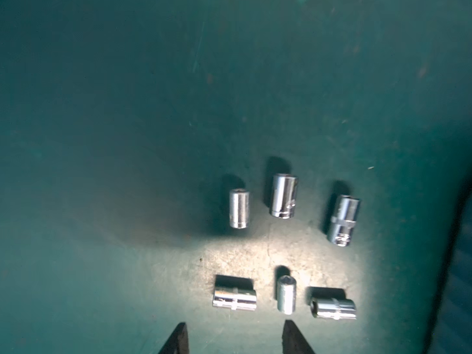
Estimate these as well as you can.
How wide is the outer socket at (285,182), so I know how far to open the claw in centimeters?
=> 1.2 centimeters
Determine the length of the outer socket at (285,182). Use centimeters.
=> It comes to about 2.2 centimeters.
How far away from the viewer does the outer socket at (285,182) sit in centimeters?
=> Estimated at 11.2 centimeters.
